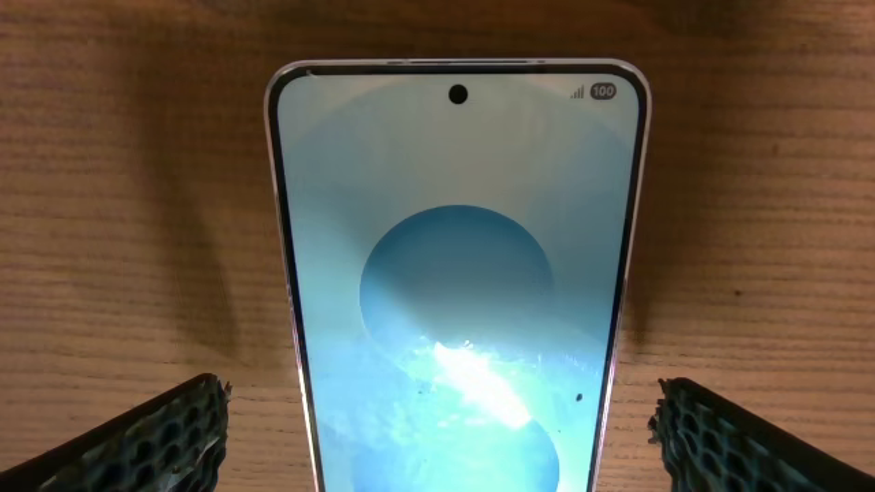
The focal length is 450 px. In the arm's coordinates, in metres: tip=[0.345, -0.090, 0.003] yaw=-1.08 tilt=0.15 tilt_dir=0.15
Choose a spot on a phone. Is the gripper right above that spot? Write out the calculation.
Phone: pixel (457, 163)
Going straight down, the gripper lands at: (436, 394)
Offset right in the picture ≈ 0.003 m
Offset up in the picture ≈ 0.050 m
Picture right, in the arm's axes = (cos(yaw), sin(yaw)) = (cos(-1.08), sin(-1.08)) = (0.471, -0.882)
Picture up, in the arm's axes = (-sin(yaw), cos(yaw)) = (0.882, 0.471)
Move = offset right × picture right + offset up × picture up = 0.003 × (0.471, -0.882) + 0.050 × (0.882, 0.471) = (0.046, 0.021) m
New position = tip + move = (0.345, -0.090) + (0.046, 0.021) = (0.391, -0.069) m
Length of the move = √(0.046² + 0.021²) = 0.051 m
Lined up (within 0.02 m)? 0.051 ≥ 0.02, so no
